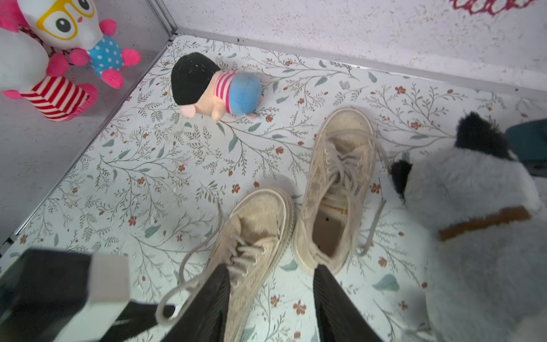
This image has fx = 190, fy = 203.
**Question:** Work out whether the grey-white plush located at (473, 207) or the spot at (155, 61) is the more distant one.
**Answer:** the spot at (155, 61)

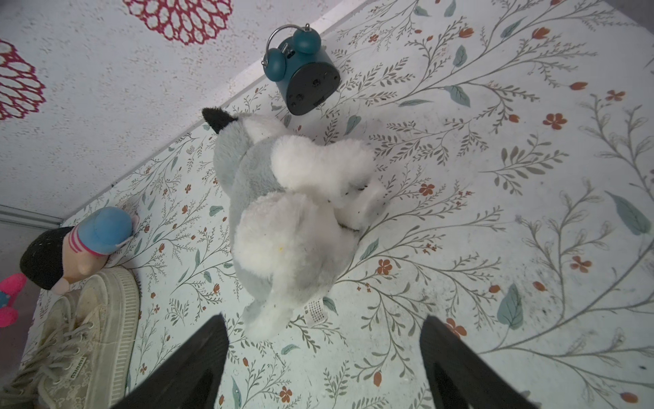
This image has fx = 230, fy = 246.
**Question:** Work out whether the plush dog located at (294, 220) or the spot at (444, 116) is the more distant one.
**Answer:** the spot at (444, 116)

